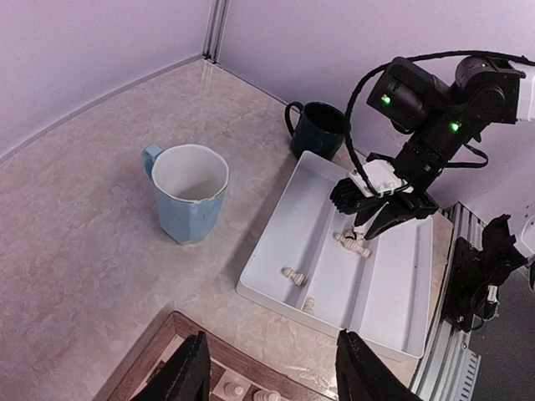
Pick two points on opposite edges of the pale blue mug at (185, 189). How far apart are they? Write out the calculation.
True size: about 8.0 cm
Opposite edges: (156, 198), (228, 178)
Size in the image = sqrt((228 - 156)^2 + (198 - 178)^2) = 75 px
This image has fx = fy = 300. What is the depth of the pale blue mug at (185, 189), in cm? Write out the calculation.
Distance from the camera = focal length * true size / size in the image = 300 * 8.0 / 75 = 32.0 cm
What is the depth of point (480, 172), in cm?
53.0
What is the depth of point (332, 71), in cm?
59.7
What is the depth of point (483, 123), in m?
0.25
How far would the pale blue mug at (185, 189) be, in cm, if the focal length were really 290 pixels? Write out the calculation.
Distance from the camera = focal length * true size / size in the image = 290 * 8.0 / 75 = 30.9 cm
